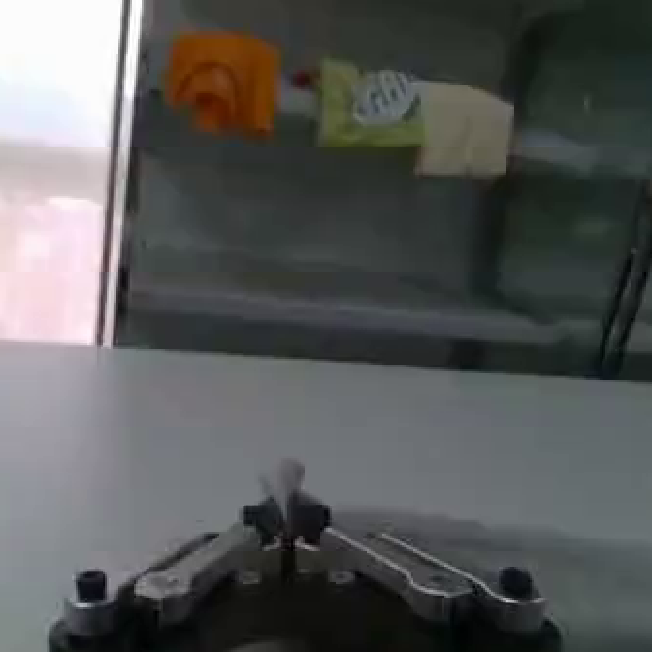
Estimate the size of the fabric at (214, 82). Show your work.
Physical span ≈ 18.1 cm
Edge pixels: (165, 80), (276, 85)
Span in pixels = sqrt((276 - 165)^2 + (85 - 80)^2) = 111 px
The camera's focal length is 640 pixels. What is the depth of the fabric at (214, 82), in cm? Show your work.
Depth = focal length * physical span / span in pixels = 640 * 18.1 / 111 = 104.4 cm
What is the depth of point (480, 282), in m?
1.634
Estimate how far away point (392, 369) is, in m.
0.657
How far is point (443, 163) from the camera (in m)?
1.160
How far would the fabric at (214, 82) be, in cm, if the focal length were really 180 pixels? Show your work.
Depth = focal length * physical span / span in pixels = 180 * 18.1 / 111 = 29.4 cm
